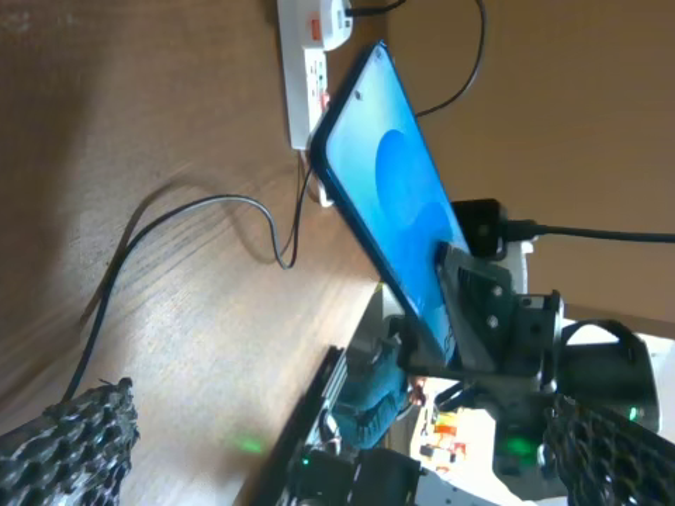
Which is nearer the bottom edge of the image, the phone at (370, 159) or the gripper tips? the gripper tips
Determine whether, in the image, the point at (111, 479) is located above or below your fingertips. below
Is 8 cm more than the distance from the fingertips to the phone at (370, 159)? no
